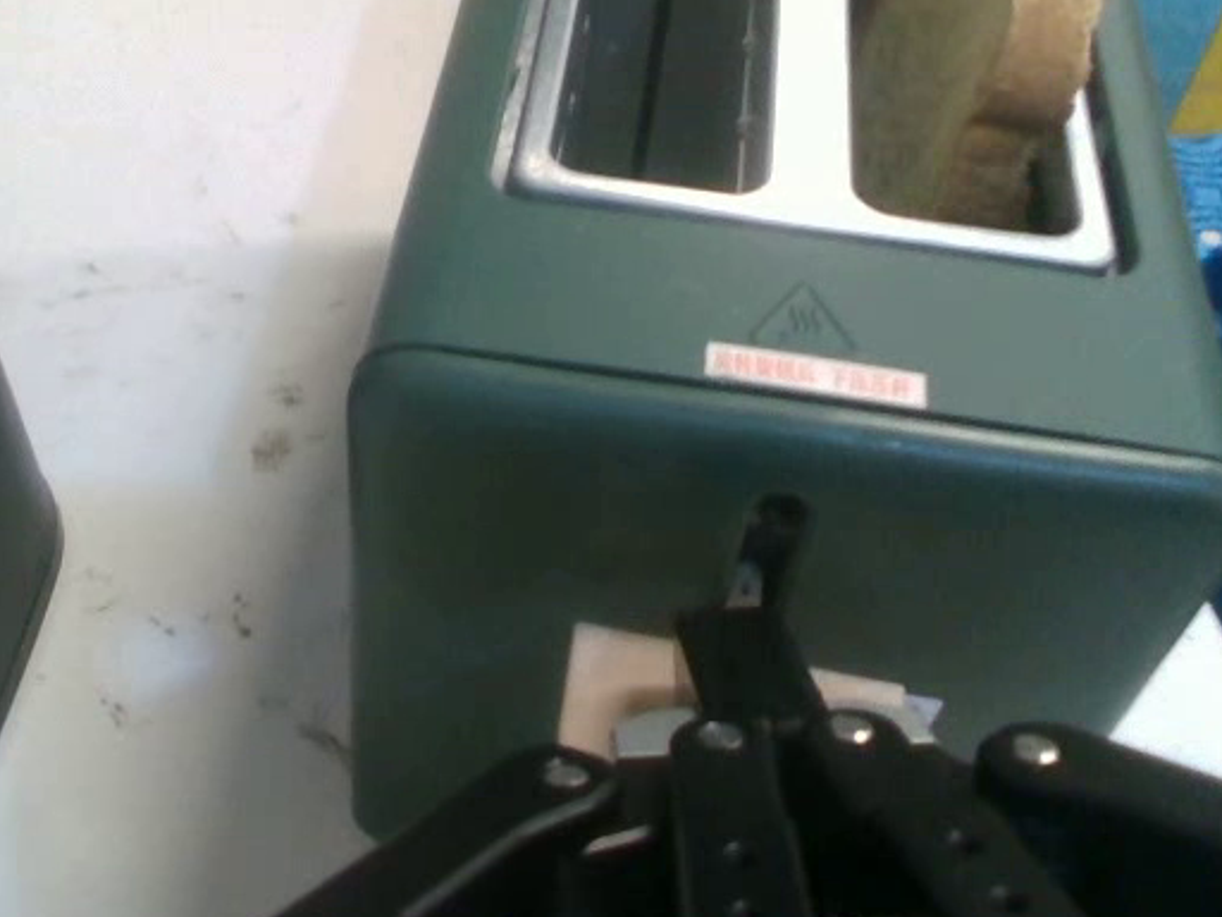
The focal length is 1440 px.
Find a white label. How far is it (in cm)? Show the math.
Location: (738, 364)
Opposite edges: (708, 358), (927, 393)
Size in pixels = sqrt((927 - 708)^2 + (393 - 358)^2) = 222 px
Physical size ≈ 3.0 cm
Depth = focal length * physical size / size in pixels = 1440 * 3.0 / 222 = 19.5 cm
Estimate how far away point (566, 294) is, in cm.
20.8
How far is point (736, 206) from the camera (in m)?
0.22
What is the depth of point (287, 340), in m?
0.42
